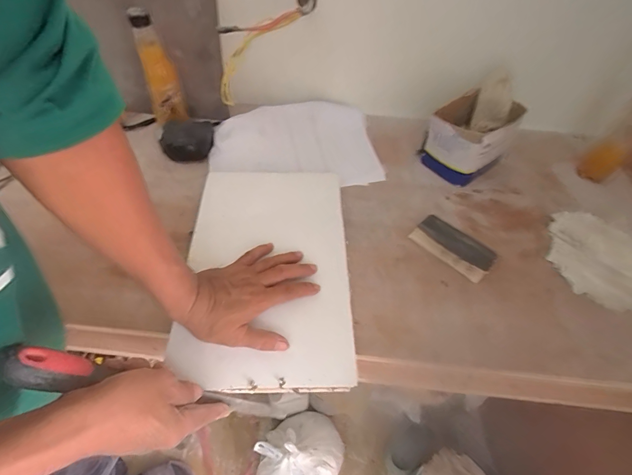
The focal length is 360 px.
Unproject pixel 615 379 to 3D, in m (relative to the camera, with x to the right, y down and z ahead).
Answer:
(0.351, 0.166, 0.422)

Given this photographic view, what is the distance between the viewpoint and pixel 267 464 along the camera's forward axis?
0.93 metres

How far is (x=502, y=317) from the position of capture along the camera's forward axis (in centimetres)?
46.7

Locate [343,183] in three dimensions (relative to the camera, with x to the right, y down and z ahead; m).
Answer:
(0.046, -0.090, 0.605)

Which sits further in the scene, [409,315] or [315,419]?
[315,419]

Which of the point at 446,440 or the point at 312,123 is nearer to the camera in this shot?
the point at 312,123

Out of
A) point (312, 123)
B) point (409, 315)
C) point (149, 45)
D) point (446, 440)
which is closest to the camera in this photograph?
point (409, 315)

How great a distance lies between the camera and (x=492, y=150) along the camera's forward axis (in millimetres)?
558

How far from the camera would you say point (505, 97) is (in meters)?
0.60

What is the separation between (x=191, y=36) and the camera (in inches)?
23.33

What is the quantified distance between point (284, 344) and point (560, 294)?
1.242 feet

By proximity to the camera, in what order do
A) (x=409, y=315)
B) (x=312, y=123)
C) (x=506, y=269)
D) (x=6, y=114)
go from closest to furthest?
(x=6, y=114) → (x=409, y=315) → (x=506, y=269) → (x=312, y=123)

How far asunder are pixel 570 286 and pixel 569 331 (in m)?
0.07

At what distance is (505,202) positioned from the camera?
1.943 feet

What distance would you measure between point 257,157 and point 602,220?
0.57 metres

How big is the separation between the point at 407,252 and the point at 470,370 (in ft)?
0.57

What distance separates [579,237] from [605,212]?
3.64 inches

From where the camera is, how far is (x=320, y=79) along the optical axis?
27.89 inches

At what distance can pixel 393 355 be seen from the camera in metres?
0.43

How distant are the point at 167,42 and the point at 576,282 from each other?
723mm

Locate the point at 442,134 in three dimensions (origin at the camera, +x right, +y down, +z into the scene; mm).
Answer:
(200, -162, 571)

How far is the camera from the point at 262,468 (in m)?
0.94

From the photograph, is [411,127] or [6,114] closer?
[6,114]
